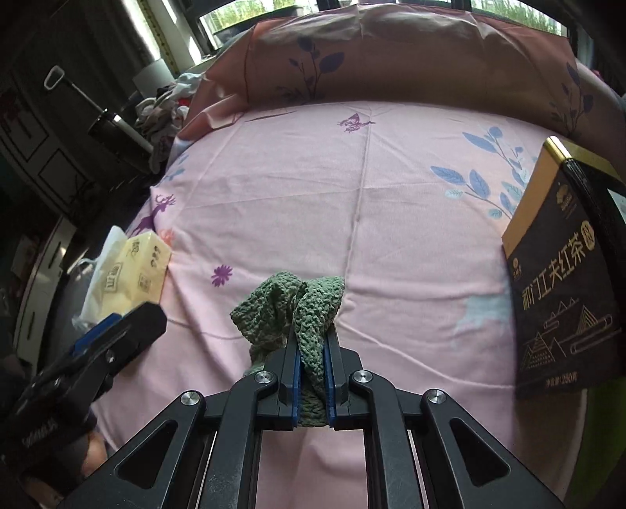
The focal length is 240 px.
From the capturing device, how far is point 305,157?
0.296 m

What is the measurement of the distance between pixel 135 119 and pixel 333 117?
1.315 meters

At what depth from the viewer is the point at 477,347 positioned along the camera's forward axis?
0.472ft

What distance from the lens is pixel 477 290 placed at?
0.539 ft

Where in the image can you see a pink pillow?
(411,55)

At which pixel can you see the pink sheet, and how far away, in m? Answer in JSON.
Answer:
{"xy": [352, 219], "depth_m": 0.229}

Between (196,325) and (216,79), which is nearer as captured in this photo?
(196,325)

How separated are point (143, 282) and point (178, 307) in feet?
0.162

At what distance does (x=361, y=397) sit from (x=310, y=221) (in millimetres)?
193

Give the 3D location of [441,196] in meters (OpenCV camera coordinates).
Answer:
(0.136, -0.074, 0.217)

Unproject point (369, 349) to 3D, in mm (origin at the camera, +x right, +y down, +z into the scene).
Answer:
(44, 60, 167)

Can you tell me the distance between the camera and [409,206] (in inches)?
8.67

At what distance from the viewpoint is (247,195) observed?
0.937 feet

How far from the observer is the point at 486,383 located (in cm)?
12.8

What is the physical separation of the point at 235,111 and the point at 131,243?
383mm

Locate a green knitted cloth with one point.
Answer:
(292, 309)

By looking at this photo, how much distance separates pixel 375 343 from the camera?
0.168m

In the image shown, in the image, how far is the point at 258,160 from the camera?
31.9cm

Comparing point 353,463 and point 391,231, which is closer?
point 353,463

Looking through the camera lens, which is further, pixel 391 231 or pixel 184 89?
pixel 184 89
